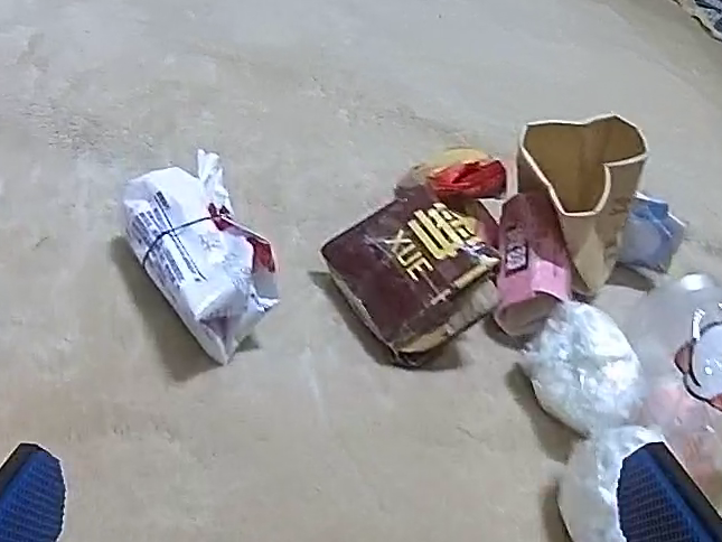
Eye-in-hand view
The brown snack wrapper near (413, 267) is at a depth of 11 in.
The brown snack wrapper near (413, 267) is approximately 2 in in width.
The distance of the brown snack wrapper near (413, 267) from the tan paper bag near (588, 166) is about 4 in.
